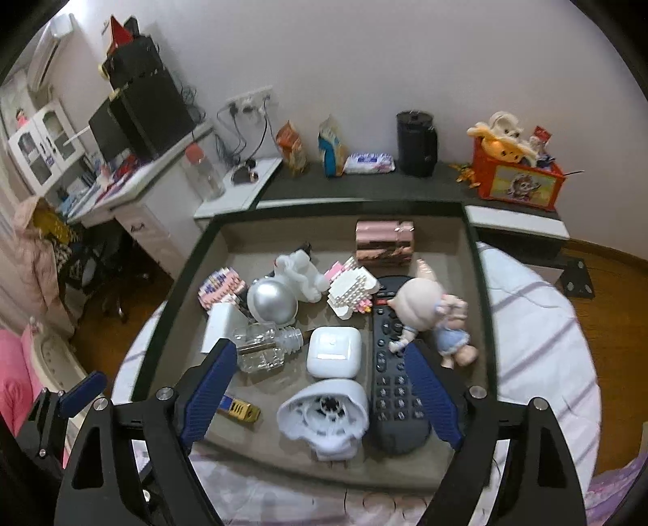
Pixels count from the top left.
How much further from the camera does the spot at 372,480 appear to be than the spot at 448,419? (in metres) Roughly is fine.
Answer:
0.07 metres
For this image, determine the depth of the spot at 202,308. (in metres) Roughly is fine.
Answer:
0.26 metres
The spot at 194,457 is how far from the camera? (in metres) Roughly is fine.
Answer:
0.17 metres
